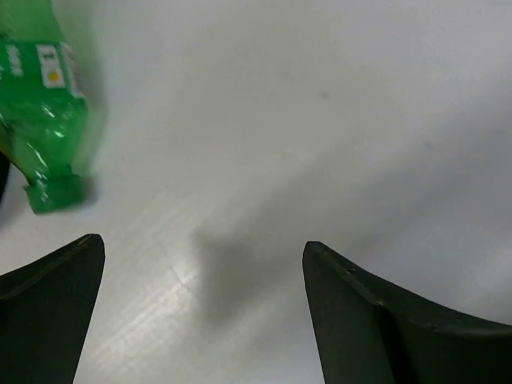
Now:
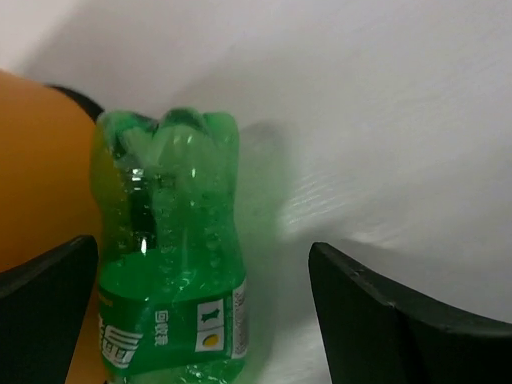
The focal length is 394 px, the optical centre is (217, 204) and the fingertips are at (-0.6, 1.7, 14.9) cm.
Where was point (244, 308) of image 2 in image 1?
[75, 65]
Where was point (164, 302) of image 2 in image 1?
[12, 40]
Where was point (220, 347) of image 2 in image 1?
[62, 84]
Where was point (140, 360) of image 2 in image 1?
[6, 89]
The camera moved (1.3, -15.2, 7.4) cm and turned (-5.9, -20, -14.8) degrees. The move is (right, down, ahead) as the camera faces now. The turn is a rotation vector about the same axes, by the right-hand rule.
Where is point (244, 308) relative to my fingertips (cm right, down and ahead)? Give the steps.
Same point in image 1: (75, 65)
Lens distortion: small
Corrected for the turn = (75, 65) rotated by (5.9, 20, 14.8) degrees = (259, 11)
Parallax in y = 11 - 308 = -297 px
Pixels from centre = 11 - 204 = -193 px
Depth = (focal length * move down - pixels from centre * move ahead) / parallax = (394 * (-15.2) - (-193) * 7.4) / (-297) = (-5988.8 - (-1428.2)) / (-297) = -4560.6 / (-297) = 15.4 cm
Right of the camera = (x - centre x) * depth / focal length = (244 - 217) * 15.4 / 394 = 1.1 cm
Down from the camera = (y - centre y) * depth / focal length = (308 - 204) * 15.4 / 394 = 4.1 cm
From the fingertips = (right, down, depth) - fingertips = (1.1, 4.1, 15.4) - (-0.6, 1.7, 14.9) = (1.7, 2.4, 0.5) cm
Is that point where the fingertips would close? no
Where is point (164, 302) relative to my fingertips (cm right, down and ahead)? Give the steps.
Same point in image 1: (12, 40)
Lens distortion: small
Corrected for the turn = (12, 40) rotated by (5.9, 20, 14.8) degrees = (208, -21)
Parallax in y = -21 - 302 = -323 px
Pixels from centre = -21 - 204 = -225 px
Depth = (focal length * move down - pixels from centre * move ahead) / parallax = (394 * (-15.2) - (-225) * 7.4) / (-323) = (-5988.8 - (-1665)) / (-323) = -4323.8 / (-323) = 13.4 cm
Right of the camera = (x - centre x) * depth / focal length = (164 - 217) * 13.4 / 394 = -1.8 cm
Down from the camera = (y - centre y) * depth / focal length = (302 - 204) * 13.4 / 394 = 3.3 cm
From the fingertips = (right, down, depth) - fingertips = (-1.8, 3.3, 13.4) - (-0.6, 1.7, 14.9) = (-1.2, 1.6, -1.5) cm
Is that point where the fingertips would close? yes
